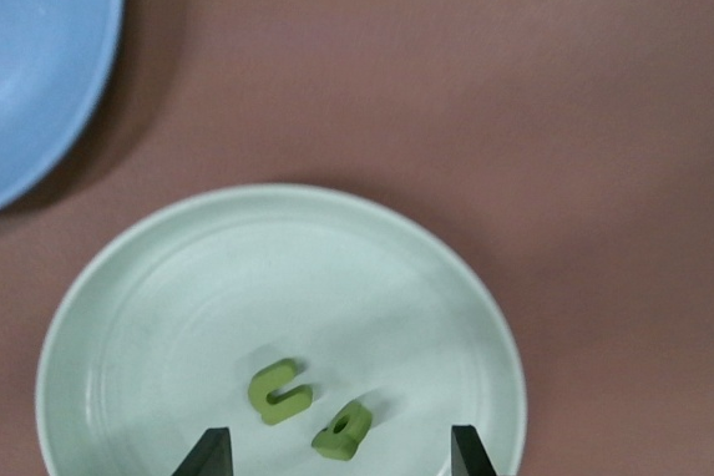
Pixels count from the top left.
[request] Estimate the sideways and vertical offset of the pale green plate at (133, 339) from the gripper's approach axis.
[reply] left: 92 mm, up: 23 mm
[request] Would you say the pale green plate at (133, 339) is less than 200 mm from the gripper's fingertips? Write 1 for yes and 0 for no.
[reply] 1
